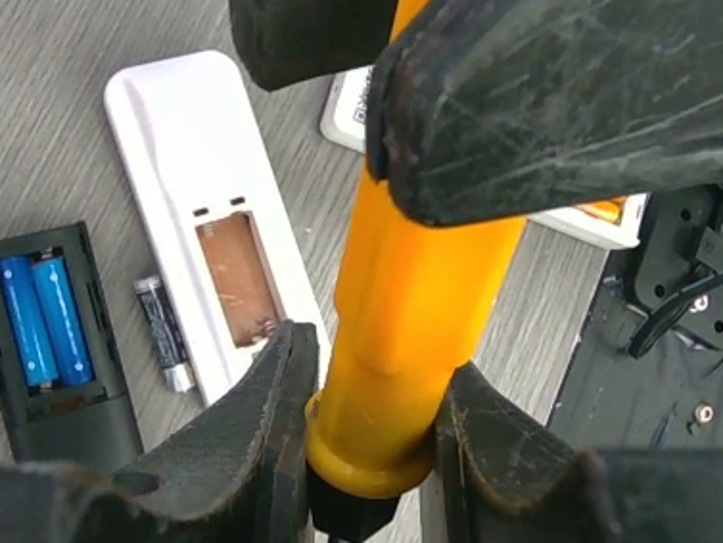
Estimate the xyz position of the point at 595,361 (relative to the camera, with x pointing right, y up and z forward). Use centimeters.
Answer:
(10.6, -4.1, 34.1)

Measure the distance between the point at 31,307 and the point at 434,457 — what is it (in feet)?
0.627

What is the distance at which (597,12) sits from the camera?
0.049m

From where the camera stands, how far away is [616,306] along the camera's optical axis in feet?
1.137

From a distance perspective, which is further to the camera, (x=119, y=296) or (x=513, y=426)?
(x=119, y=296)

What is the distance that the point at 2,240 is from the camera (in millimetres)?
249

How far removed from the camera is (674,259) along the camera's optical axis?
350 millimetres

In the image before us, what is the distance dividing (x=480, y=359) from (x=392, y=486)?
22.8 centimetres

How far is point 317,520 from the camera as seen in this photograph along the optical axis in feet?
0.354

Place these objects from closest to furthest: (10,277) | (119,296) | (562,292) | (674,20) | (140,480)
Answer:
(674,20) → (140,480) → (10,277) → (119,296) → (562,292)

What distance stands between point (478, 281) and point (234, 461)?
3.2 centimetres

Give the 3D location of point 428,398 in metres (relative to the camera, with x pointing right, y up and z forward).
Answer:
(0.008, -0.015, 0.091)

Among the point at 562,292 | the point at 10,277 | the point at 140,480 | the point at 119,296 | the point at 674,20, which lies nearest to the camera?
the point at 674,20

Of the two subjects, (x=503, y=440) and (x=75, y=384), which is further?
(x=75, y=384)

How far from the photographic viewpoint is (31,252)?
251 mm

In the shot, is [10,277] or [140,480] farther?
[10,277]

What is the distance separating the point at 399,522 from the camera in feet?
0.999

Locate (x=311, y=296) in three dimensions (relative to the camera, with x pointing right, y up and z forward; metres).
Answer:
(-0.018, -0.009, 0.279)

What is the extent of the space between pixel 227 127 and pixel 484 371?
14.7 cm

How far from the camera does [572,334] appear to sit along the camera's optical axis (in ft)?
1.107

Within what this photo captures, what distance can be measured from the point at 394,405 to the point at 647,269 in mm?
284

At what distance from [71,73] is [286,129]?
8.0 cm

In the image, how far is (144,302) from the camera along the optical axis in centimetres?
26.8
